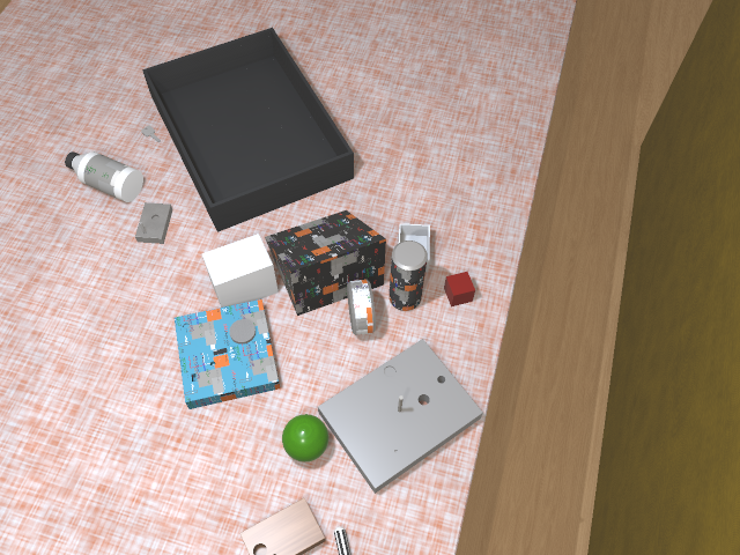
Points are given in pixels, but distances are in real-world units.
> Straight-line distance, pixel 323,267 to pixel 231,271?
Approximately 0.14 metres
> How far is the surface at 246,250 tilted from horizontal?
Approximately 0°
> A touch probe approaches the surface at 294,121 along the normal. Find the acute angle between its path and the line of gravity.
Approximately 0°
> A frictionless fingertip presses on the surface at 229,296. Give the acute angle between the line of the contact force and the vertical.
Approximately 90°
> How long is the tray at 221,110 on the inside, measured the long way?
Approximately 0.34 metres
